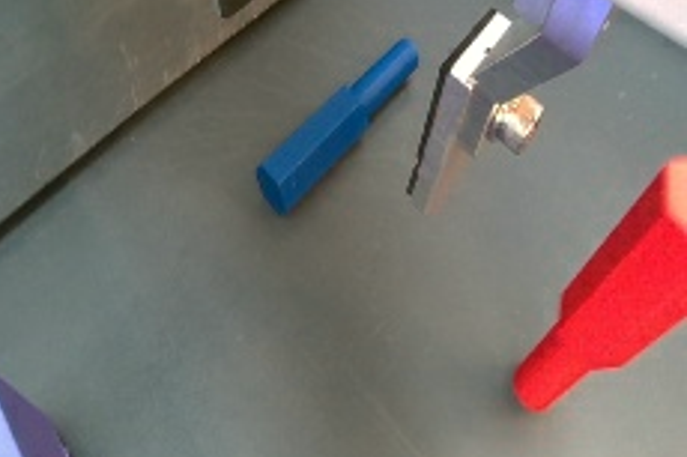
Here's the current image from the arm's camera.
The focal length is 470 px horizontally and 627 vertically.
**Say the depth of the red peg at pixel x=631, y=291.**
The red peg at pixel x=631, y=291 sits about 0.119 meters away.

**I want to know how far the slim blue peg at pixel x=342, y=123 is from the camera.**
Looks like 0.221 meters.

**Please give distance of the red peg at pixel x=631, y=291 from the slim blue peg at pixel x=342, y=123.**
0.127 meters

